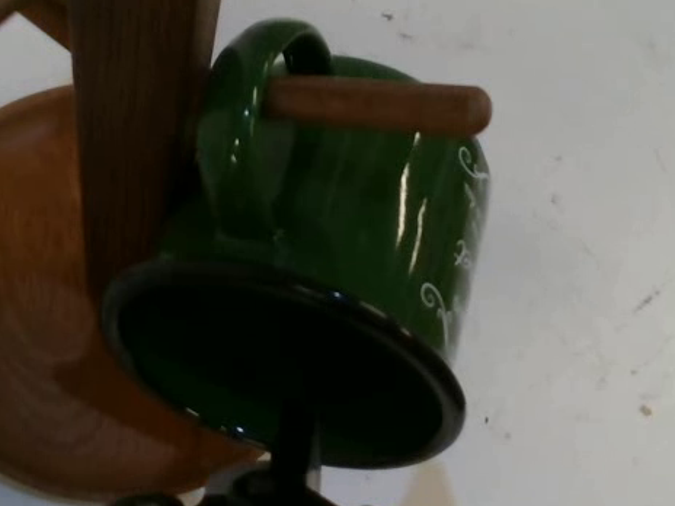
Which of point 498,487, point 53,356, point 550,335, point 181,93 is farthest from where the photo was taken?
point 550,335

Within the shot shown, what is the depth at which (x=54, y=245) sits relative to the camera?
0.297 m

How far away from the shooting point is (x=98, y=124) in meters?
0.187

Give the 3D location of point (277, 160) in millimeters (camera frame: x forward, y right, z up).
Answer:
(192, -13, 20)

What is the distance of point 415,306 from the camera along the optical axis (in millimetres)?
187

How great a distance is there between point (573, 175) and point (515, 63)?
0.195ft

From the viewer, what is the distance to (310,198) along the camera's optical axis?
0.195 m

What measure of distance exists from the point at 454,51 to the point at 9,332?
0.734 feet

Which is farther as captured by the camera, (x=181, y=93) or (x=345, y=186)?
(x=345, y=186)

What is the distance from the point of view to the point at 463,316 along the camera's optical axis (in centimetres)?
21.1

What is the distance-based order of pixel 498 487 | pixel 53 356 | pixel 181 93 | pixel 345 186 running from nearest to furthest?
pixel 181 93 < pixel 345 186 < pixel 53 356 < pixel 498 487

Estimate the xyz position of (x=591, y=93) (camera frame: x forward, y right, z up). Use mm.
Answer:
(400, 115, 72)

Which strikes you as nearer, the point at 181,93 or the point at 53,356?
the point at 181,93

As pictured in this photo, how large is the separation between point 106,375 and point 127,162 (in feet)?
0.359

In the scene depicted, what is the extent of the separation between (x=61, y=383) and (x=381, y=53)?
0.197m

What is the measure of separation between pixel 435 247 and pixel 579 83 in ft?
0.760

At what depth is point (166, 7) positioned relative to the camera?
0.484 ft

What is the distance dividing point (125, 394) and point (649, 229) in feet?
0.748

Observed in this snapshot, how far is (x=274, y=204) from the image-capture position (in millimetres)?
187

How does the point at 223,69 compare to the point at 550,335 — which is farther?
the point at 550,335

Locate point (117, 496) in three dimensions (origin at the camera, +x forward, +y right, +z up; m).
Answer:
(0.274, -0.068, -0.076)

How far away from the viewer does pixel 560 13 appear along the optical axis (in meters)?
0.416

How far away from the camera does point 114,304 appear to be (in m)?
0.201
